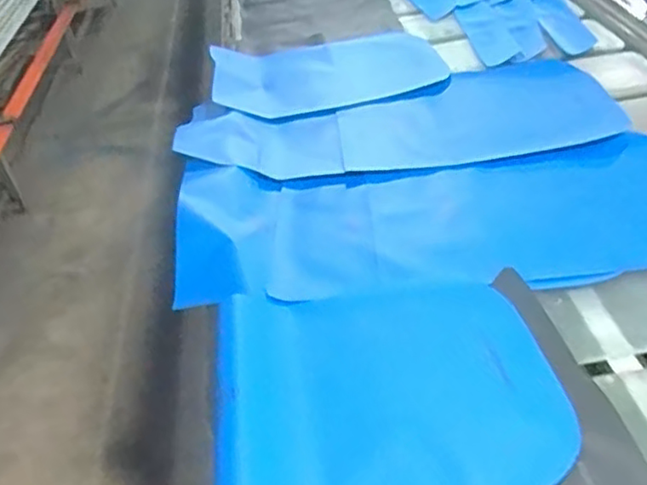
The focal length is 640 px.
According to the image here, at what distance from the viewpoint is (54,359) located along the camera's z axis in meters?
2.208

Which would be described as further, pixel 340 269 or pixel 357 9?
pixel 357 9

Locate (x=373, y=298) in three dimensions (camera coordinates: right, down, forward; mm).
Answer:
(79, 88, 1009)

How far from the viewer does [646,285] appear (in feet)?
3.228

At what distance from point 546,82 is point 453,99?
22.4 cm

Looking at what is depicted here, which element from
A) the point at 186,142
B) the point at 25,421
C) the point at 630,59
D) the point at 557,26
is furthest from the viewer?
the point at 25,421

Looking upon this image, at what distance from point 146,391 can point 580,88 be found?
1529 mm

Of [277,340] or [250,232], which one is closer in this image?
[277,340]

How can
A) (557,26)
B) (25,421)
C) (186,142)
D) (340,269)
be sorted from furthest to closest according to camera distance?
(25,421) → (557,26) → (186,142) → (340,269)

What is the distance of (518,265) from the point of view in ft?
3.391

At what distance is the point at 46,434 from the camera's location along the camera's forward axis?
196.1cm

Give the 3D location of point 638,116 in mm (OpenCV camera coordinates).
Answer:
(697, -279, 1414)

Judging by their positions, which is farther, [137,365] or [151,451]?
[137,365]

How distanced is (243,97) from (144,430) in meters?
1.040

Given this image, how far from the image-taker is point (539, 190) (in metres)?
1.172

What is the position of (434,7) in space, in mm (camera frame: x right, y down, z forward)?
(351, -743, 2019)

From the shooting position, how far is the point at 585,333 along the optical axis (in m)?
0.927

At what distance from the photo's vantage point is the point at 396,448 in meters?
0.814

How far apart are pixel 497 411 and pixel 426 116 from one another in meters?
0.876

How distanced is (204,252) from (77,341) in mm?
1355

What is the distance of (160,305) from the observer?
2.386 m

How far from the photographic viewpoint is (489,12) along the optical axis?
6.290 ft

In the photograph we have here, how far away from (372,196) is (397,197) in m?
0.049
